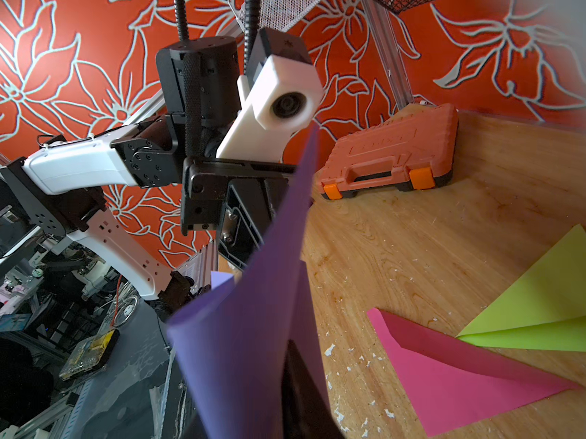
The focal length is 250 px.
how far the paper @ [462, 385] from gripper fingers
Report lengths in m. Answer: Around 0.304 m
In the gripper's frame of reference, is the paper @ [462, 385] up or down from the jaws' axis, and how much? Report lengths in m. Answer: Down 0.185 m
